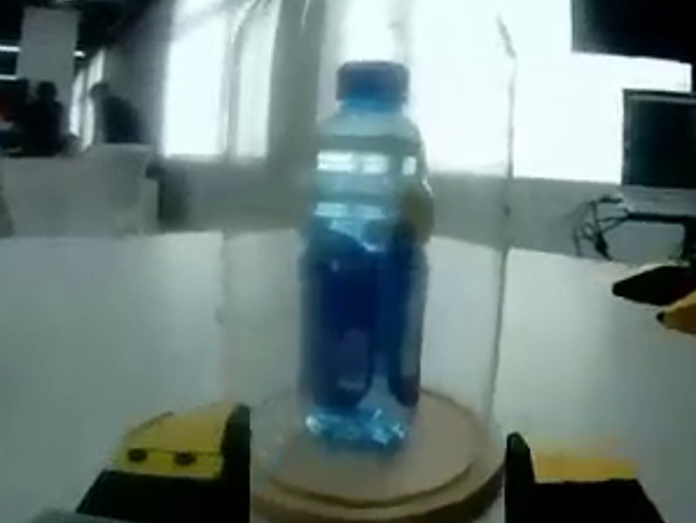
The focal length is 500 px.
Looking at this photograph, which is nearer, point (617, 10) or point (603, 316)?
point (603, 316)

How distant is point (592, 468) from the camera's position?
8.8 cm

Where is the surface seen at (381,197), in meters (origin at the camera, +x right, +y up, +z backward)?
(0.016, 0.031, -0.235)

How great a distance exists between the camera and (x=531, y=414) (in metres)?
0.34

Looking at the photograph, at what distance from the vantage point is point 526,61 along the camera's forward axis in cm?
148.4

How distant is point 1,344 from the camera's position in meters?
0.39

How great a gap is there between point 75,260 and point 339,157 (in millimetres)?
760

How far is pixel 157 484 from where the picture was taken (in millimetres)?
77

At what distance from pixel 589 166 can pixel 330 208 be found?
54.66 inches

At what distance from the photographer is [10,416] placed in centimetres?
27.9

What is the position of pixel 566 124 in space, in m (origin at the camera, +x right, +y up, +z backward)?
(0.692, 0.426, -1.417)

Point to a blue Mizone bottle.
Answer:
(365, 260)

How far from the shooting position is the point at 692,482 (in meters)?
0.22

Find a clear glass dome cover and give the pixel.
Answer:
(484, 225)

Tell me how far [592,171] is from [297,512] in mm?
1441

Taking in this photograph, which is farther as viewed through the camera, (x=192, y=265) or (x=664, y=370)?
(x=192, y=265)

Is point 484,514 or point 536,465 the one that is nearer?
point 536,465

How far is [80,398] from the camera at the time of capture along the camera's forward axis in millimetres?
328

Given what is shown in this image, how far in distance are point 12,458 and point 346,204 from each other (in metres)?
0.26
